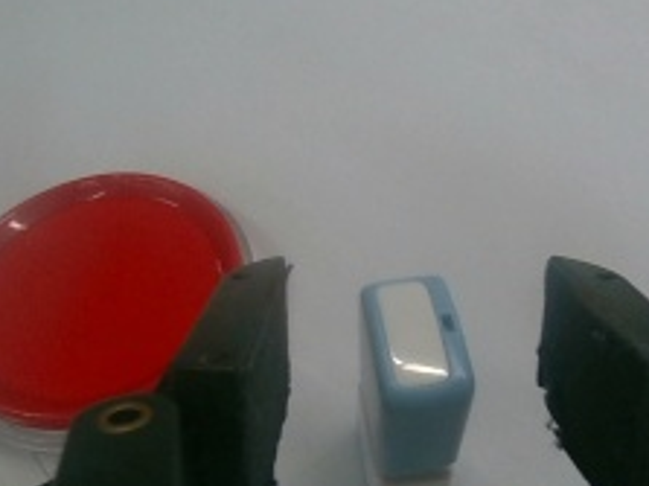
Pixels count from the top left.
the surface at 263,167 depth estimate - 21 centimeters
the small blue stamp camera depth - 9 centimeters
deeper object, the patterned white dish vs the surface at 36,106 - No patterned white dish visible
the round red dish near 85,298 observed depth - 16 centimeters
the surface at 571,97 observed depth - 22 centimeters
